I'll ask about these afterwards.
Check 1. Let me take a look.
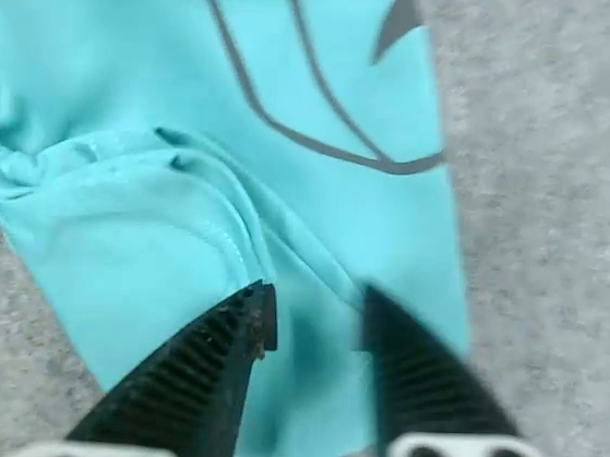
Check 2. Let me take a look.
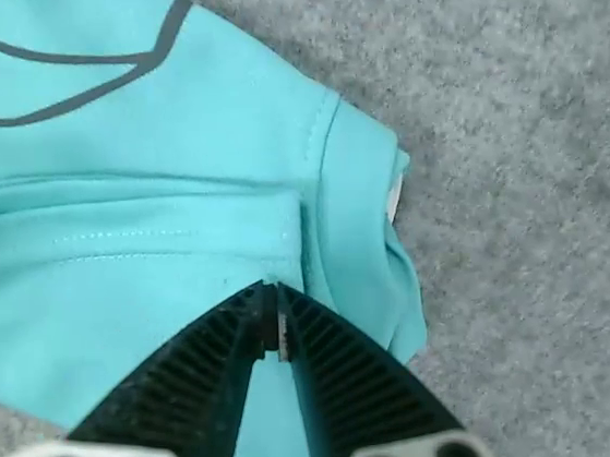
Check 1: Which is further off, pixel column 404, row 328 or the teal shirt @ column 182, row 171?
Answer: the teal shirt @ column 182, row 171
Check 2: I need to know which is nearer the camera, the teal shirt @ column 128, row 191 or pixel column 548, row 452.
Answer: the teal shirt @ column 128, row 191
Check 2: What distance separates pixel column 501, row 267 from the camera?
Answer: around 16.7 cm
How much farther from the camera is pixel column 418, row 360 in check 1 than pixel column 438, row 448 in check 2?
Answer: 2.6 cm
